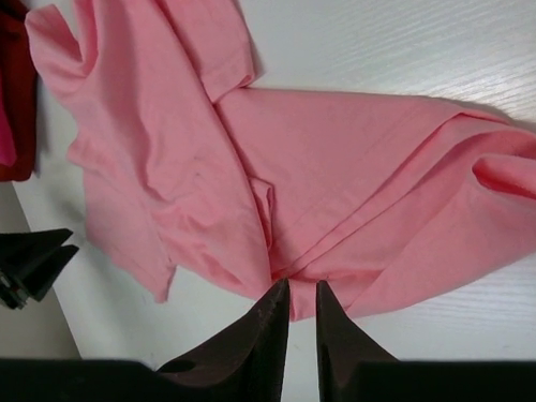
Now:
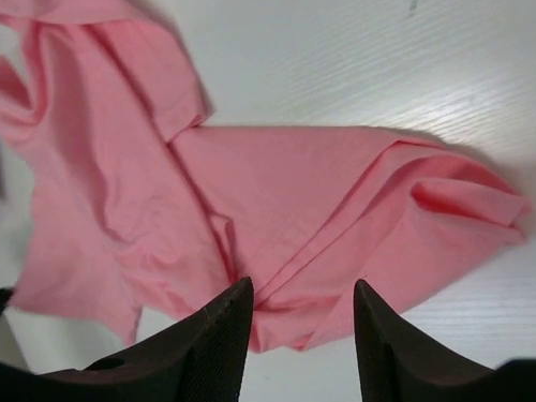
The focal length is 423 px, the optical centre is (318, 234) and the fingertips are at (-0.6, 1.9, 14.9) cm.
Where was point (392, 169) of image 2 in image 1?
[452, 143]
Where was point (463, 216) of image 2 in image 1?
[527, 196]
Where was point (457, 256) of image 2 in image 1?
[513, 239]
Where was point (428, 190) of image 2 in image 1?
[491, 167]
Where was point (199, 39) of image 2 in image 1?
out of view
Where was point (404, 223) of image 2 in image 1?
[458, 200]
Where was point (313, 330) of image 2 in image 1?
[350, 303]
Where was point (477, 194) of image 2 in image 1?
out of view
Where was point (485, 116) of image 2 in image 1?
out of view
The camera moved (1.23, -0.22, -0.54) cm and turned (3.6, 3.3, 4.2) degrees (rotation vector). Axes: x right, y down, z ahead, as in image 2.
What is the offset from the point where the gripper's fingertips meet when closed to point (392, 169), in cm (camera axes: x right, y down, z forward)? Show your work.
Match in image 1: (452, 143)
Lens distortion: small
Without the rotation = (452, 143) rotated by (-3.6, -3.3, -4.2) degrees = (418, 163)
Parallax in x = 418 − 392 = 26 px
Pixels from centre = 418 − 318 = 100 px
Depth = (focal length × move right − pixels from centre × move ahead) ÷ parallax = (423 × 1.23 − 100 × (-0.54)) ÷ 26 = (520.29 − (-54)) ÷ 26 = 574.29 ÷ 26 = 22.1 cm
Right of the camera = (x − centre x) × depth ÷ focal length = (392 − 318) × 22.1 ÷ 423 = 3.9 cm
Down from the camera = (y − centre y) × depth ÷ focal length = (169 − 234) × 22.1 ÷ 423 = -3.4 cm
Offset = (right, down, depth) − fingertips = (3.9, -3.4, 22.1) − (-0.6, 1.9, 14.9) = (4.5, -5.3, 7.2) cm
Between the fingers? no
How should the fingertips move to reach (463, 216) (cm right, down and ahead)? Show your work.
Match in image 1: (527, 196)
Lens distortion: small
Without the rotation = (527, 196) rotated by (-3.6, -3.3, -4.2) degrees = (494, 209)
Parallax in x = 494 − 463 = 31 px
Pixels from centre = 494 − 318 = 176 px
Depth = (focal length × move right − pixels from centre × move ahead) ÷ parallax = (423 × 1.23 − 176 × (-0.54)) ÷ 31 = (520.29 − (-95.04)) ÷ 31 = 615.33 ÷ 31 = 19.8 cm
Right of the camera = (x − centre x) × depth ÷ focal length = (463 − 318) × 19.8 ÷ 423 = 6.8 cm
Down from the camera = (y − centre y) × depth ÷ focal length = (216 − 234) × 19.8 ÷ 423 = -0.8 cm
Offset = (right, down, depth) − fingertips = (6.8, -0.8, 19.8) − (-0.6, 1.9, 14.9) = (7.4, -2.7, 4.9) cm
Between the fingers? no
